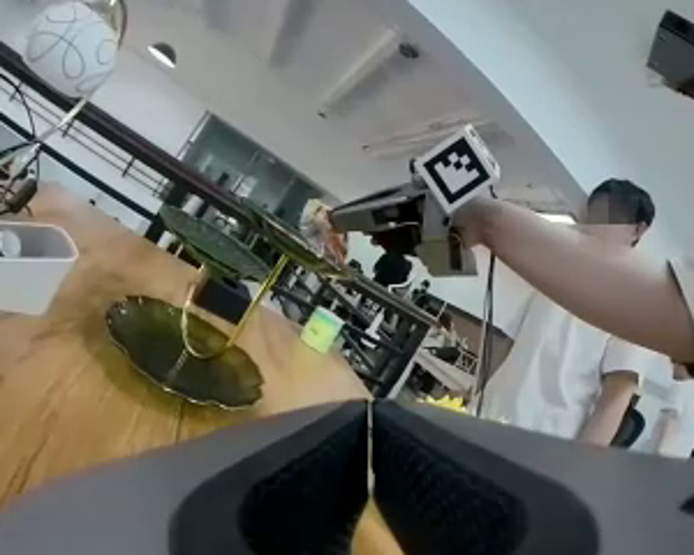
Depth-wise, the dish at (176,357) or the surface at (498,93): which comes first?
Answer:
The dish at (176,357).
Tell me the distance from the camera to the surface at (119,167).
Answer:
5.07 m.
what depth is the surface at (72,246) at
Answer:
0.38 m.
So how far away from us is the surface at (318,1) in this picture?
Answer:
3.23 m.
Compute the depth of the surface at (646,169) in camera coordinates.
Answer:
2.12 m.
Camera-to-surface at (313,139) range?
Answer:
5.81 m.
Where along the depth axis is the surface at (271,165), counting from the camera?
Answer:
6.06 m.
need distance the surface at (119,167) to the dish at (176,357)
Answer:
6.10 m.
